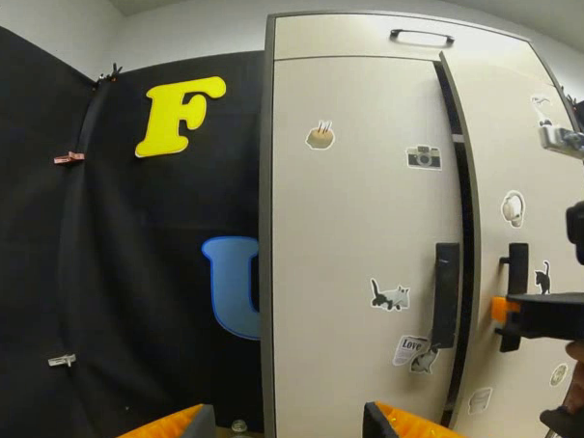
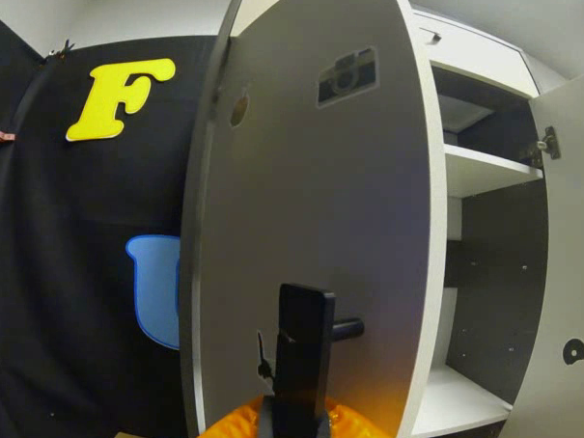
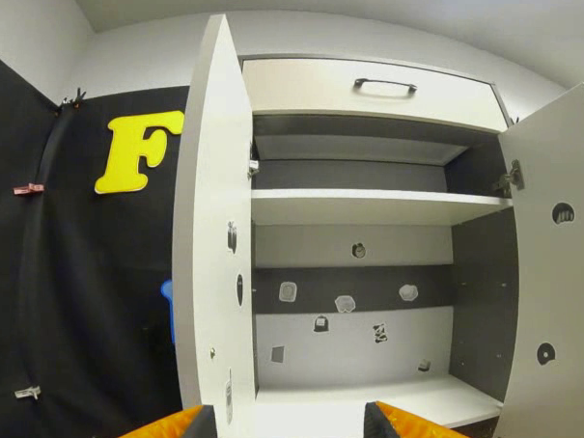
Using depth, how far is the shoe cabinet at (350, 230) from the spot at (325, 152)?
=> 7.7 inches
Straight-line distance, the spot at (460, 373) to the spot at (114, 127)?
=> 47.2 inches
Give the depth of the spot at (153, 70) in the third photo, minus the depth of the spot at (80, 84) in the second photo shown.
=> 14.2 inches
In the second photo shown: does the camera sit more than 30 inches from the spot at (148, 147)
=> no
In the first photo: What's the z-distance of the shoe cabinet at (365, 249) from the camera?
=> 15.2 inches
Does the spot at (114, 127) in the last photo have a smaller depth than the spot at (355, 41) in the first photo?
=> no
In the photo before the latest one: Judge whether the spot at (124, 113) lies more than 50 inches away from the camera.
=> no
